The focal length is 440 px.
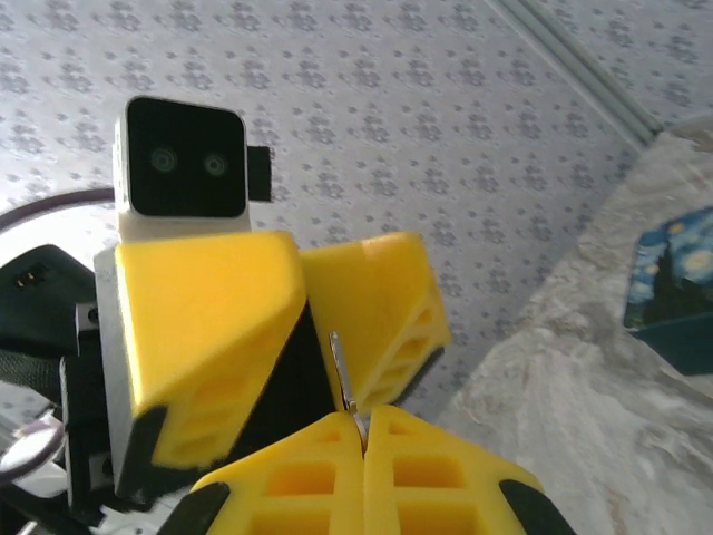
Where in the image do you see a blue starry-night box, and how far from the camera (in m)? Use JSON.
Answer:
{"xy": [674, 280], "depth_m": 0.364}

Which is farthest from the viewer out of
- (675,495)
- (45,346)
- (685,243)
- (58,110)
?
(58,110)

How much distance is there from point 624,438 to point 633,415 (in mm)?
24

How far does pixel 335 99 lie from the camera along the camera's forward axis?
2.186 feet

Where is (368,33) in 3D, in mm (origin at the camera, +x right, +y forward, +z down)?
(14, 662, -356)

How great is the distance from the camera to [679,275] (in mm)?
363

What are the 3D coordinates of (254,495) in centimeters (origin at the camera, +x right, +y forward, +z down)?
(-1.5, 6.2, 3.3)

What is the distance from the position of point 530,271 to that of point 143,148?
0.703m

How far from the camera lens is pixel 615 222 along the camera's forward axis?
62.0 cm

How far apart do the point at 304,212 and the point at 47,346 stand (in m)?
0.508

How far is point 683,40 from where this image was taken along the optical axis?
0.536 metres

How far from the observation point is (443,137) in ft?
2.280

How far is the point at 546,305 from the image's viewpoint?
2.068ft

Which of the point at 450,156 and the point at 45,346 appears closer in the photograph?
the point at 45,346

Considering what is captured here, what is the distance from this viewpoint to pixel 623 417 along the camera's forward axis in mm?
409

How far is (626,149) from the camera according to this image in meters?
0.737

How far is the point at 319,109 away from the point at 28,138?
0.417m

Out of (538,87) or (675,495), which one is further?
(538,87)
